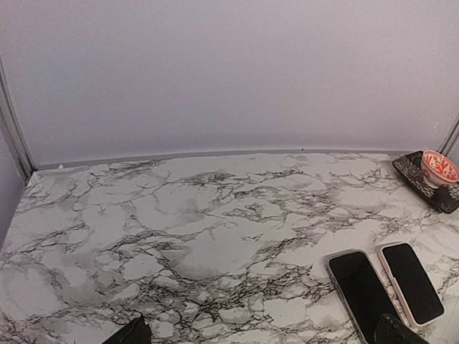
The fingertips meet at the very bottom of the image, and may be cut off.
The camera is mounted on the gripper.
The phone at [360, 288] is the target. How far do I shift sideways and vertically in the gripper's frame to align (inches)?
right 5.7 in, then down 7.2 in
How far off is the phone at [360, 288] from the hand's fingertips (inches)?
roughly 12.2 in
